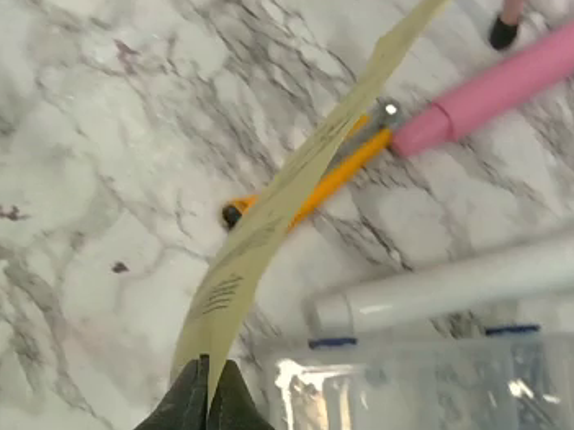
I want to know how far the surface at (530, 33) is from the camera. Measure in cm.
50.0

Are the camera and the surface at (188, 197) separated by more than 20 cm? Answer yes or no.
yes

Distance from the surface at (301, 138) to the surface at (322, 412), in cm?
18.8

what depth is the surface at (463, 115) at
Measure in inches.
17.5

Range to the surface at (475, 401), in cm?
39.1

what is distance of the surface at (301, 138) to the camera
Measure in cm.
45.6

